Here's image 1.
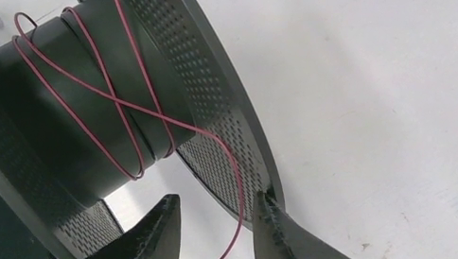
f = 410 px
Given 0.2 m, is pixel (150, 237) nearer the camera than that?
yes
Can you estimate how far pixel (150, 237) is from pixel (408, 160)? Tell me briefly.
Roughly 0.27 m.
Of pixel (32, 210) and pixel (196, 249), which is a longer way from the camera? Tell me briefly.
Pixel (196, 249).
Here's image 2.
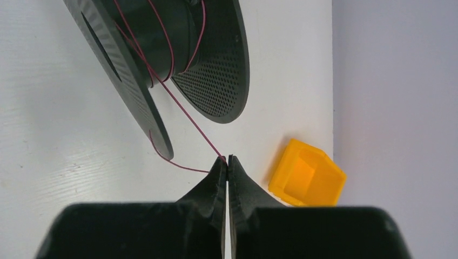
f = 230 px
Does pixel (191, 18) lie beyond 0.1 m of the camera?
yes
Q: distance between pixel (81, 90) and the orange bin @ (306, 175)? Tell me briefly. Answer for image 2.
0.49 m or so.
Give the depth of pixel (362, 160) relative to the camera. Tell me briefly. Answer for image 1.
It's about 0.32 m away.
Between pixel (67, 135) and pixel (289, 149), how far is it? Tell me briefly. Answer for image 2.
Looks like 0.38 m.
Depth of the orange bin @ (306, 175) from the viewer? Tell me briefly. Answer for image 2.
Looks like 0.57 m.
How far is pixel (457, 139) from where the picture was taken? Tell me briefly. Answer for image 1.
About 0.31 m from the camera.
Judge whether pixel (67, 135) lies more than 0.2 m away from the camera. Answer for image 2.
yes
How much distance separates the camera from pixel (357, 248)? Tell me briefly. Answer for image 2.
The camera is 0.03 m from pixel (357, 248).
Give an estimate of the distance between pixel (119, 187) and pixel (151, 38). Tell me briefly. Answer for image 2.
The distance is about 0.24 m.
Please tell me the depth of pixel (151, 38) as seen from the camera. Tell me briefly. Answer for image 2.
It's 0.15 m away.
